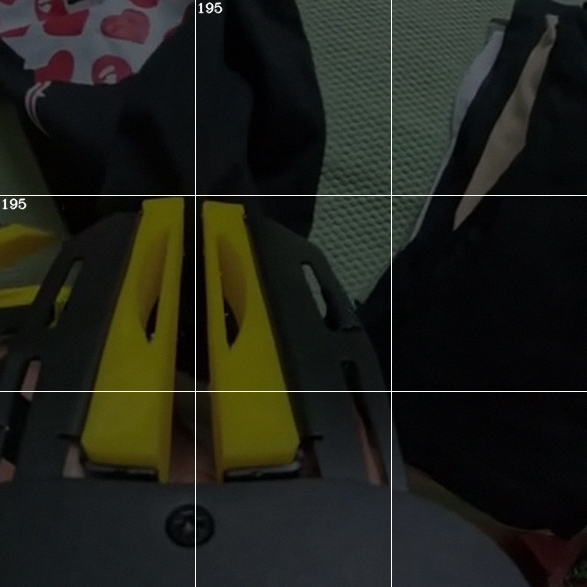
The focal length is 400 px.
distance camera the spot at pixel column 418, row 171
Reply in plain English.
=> I'd say 12.5 inches.
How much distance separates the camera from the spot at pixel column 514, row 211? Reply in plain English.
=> Around 7.5 inches.
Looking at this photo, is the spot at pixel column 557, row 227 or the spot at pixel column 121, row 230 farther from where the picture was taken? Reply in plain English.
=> the spot at pixel column 557, row 227
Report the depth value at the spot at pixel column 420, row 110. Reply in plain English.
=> The depth is 12.5 inches.
